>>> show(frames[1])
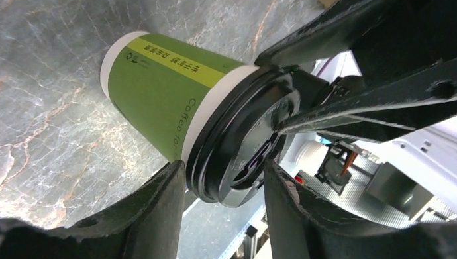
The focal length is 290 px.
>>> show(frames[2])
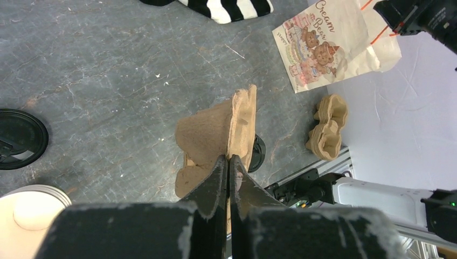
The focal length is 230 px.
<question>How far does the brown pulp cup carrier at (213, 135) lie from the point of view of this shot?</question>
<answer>6.0 inches</answer>
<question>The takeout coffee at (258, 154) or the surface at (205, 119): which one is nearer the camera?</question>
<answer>The surface at (205, 119)</answer>
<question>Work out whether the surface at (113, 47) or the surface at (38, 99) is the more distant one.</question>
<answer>The surface at (113, 47)</answer>
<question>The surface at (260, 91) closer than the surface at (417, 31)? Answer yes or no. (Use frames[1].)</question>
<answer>Yes</answer>
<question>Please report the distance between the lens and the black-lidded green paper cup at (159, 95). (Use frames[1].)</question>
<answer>6.2 inches</answer>
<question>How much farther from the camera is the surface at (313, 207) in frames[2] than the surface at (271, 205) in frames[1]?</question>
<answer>22.3 inches</answer>
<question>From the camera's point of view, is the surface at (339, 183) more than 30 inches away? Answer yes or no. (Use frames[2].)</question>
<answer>No</answer>
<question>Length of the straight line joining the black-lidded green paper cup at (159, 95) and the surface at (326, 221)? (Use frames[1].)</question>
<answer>4.5 inches</answer>
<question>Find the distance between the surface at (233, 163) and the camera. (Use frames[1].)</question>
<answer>5.5 inches</answer>
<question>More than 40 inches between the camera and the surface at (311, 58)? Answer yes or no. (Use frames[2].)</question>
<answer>No</answer>
